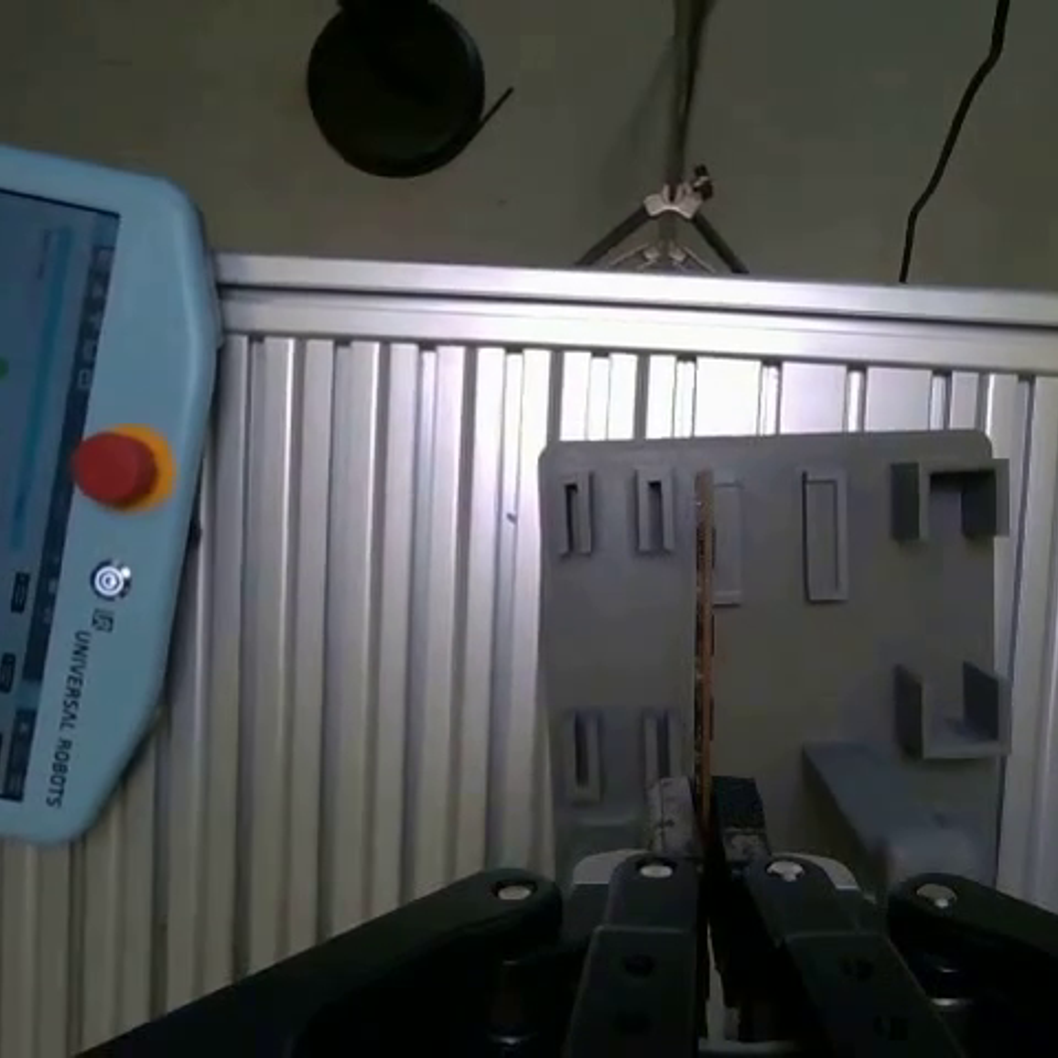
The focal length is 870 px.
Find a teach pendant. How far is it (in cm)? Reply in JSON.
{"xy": [31, 488], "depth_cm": 37.0}
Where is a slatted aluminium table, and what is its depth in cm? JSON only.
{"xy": [364, 664], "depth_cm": 40.4}
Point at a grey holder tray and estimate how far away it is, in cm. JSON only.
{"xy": [869, 640], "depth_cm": 39.7}
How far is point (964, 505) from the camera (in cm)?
39.1
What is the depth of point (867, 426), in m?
0.398
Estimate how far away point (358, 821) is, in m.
0.407
